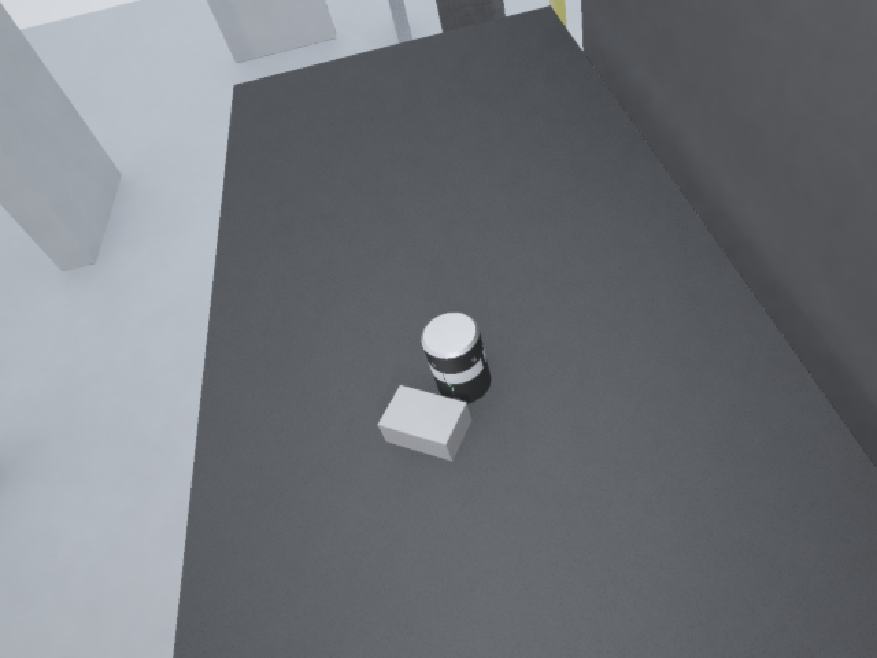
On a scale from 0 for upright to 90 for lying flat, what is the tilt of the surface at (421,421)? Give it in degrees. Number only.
90

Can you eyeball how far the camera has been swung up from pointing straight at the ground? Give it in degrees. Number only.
42

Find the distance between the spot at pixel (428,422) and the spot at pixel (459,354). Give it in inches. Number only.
3.8

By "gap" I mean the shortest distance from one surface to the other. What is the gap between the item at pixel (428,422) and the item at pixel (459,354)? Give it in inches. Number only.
0.6

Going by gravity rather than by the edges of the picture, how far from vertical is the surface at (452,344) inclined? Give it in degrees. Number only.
89

